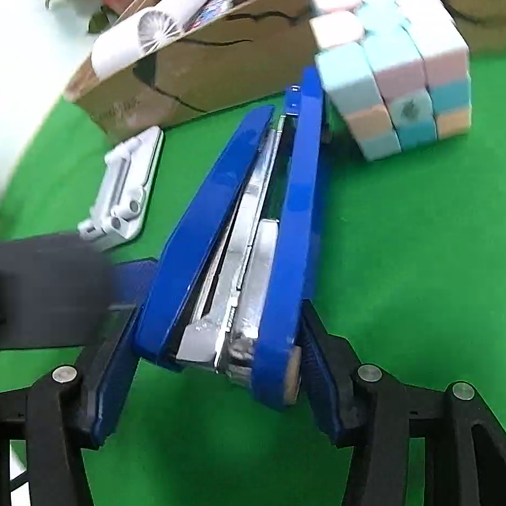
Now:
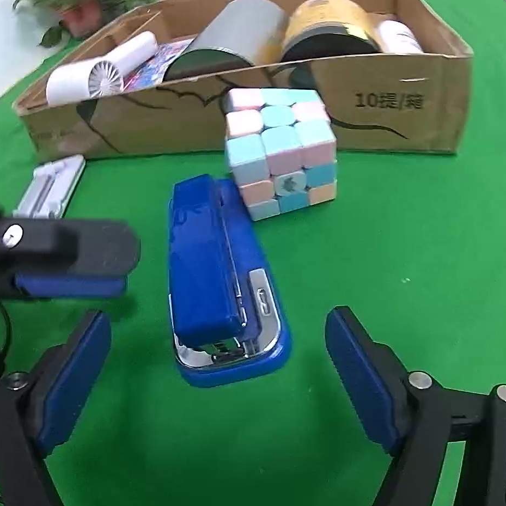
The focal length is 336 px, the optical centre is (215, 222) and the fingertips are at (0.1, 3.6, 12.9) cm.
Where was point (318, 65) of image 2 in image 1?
out of view
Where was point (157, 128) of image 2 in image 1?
[239, 70]
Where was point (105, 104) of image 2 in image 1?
[167, 56]
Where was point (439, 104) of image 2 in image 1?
out of view
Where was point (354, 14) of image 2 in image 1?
out of view
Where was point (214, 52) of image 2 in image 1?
out of view
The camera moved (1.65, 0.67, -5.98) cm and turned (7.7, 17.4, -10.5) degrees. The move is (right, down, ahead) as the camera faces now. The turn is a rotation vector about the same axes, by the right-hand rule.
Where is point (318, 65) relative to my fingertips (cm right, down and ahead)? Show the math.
Same point in image 1: out of view, so can't triangulate
Depth by eye ≈ 18.3 cm
Right of the camera ≈ 6.4 cm
Down from the camera ≈ -9.7 cm
From the fingertips = (right, down, depth) - fingertips = (6.4, -9.7, 18.3) - (0.1, 3.6, 12.9) = (6.3, -13.3, 5.4) cm
Between the fingers? no
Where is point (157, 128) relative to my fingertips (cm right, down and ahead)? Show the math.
Same point in image 1: (239, 70)
Lens distortion: too large to triangulate
Depth by eye ≈ 26.5 cm
Right of the camera ≈ -4.8 cm
Down from the camera ≈ -7.7 cm
From the fingertips = (right, down, depth) - fingertips = (-4.8, -7.7, 26.5) - (0.1, 3.6, 12.9) = (-4.9, -11.3, 13.6) cm
Between the fingers? no
